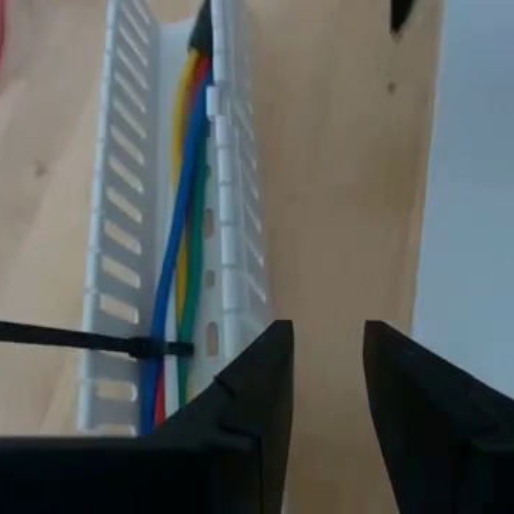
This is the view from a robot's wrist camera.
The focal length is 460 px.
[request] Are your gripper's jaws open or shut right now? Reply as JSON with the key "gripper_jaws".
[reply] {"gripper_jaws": "open"}
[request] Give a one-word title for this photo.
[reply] Wiring
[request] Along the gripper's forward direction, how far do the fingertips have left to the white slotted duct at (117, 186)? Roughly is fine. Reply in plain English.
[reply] The gripper's remaining advance to be level with the white slotted duct at (117, 186) is 94 millimetres.
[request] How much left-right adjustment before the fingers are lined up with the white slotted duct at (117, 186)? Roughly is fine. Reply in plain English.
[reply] Seen from the wrist camera, the white slotted duct at (117, 186) is offset from the fingertips by 83 millimetres left.
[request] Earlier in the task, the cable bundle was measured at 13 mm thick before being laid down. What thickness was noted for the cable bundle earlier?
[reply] 13 mm
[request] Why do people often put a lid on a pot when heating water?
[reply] A lid traps heat and steam, so the water boils faster and uses less energy.
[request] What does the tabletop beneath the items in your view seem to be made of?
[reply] It seems to be made of pale wood.
